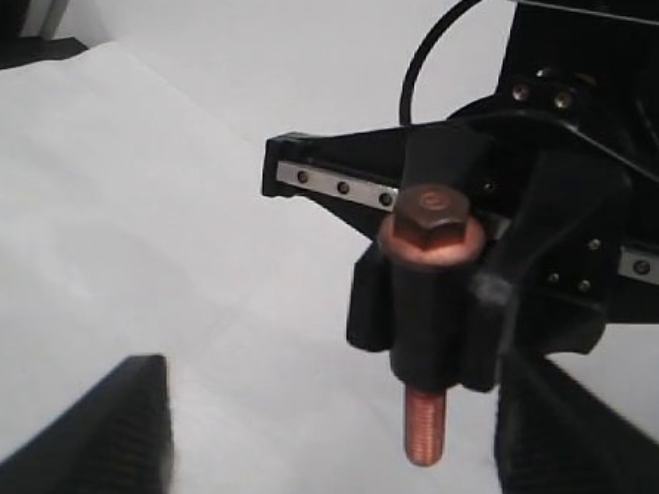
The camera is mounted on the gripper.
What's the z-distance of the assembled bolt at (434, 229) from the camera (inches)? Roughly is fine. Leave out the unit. 5
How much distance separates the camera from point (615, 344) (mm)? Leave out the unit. 769
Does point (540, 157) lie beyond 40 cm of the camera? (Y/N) N
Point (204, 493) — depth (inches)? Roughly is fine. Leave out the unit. 16
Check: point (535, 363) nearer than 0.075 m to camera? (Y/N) N
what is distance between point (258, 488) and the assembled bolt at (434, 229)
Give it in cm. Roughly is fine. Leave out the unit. 34
